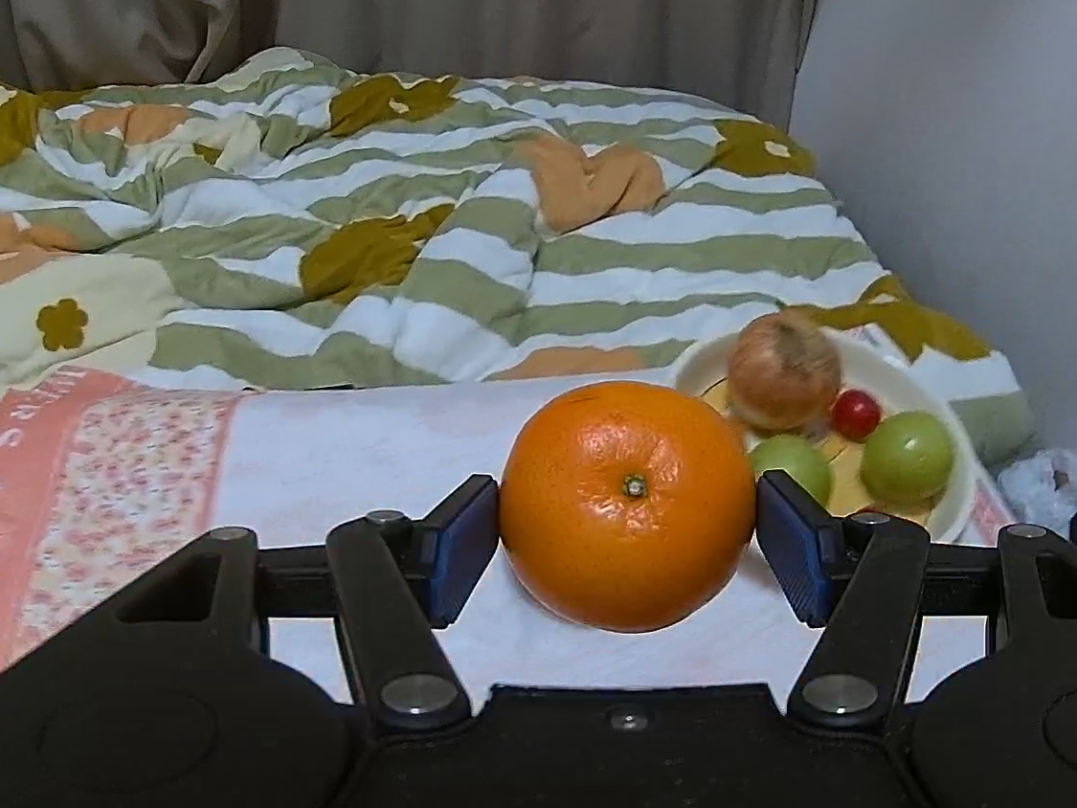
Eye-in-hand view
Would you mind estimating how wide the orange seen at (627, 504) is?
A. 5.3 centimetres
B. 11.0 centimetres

A

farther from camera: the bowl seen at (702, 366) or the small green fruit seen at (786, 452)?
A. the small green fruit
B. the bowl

B

